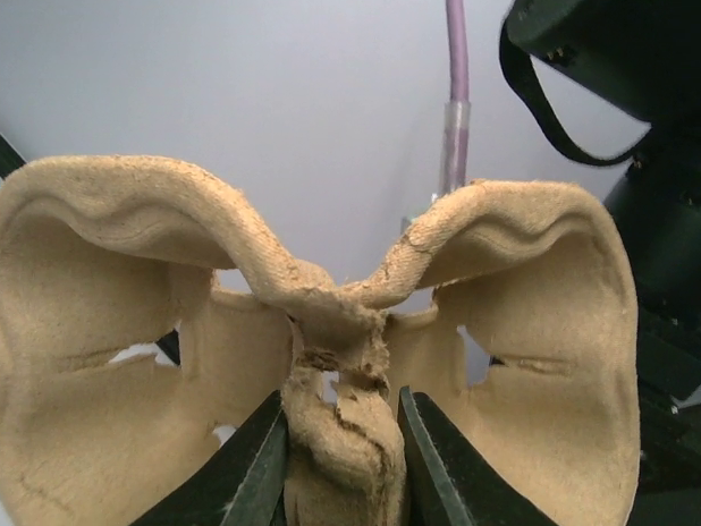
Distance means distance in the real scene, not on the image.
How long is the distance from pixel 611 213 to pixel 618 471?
10.5cm

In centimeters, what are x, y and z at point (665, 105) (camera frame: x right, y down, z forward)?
(10.0, -5.0, 14.1)

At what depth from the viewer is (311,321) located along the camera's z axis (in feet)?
0.266

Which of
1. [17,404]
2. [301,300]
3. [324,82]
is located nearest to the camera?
[301,300]

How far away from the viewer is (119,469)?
118 millimetres

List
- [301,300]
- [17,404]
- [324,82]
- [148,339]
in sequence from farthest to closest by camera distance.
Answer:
[324,82] → [148,339] → [17,404] → [301,300]

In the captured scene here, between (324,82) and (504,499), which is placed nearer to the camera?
(504,499)

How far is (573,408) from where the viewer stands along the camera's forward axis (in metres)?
0.128

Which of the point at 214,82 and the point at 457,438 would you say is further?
the point at 214,82

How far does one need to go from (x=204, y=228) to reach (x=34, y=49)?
2.018 ft

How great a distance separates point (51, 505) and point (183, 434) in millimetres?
34

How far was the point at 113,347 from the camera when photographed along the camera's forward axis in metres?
0.123

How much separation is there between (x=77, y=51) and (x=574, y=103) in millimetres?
578

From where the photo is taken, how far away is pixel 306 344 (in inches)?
3.31

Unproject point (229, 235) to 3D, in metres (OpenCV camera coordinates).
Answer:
(-0.021, -0.005, 0.078)

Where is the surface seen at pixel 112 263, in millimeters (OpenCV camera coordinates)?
(-62, 0, 114)

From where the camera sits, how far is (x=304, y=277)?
0.259 feet

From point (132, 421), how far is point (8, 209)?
2.60 inches

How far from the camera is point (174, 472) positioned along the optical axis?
0.403 ft

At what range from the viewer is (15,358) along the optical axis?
10.6 cm

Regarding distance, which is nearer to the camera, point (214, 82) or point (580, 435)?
point (580, 435)

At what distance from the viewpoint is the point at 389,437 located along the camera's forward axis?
7.8 cm

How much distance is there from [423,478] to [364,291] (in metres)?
0.032
